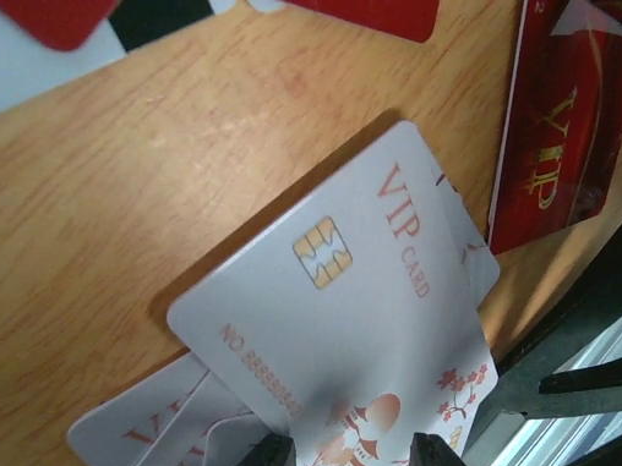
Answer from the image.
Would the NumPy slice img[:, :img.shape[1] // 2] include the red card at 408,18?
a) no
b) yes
a
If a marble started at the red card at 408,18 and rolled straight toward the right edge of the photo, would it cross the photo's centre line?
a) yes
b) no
b
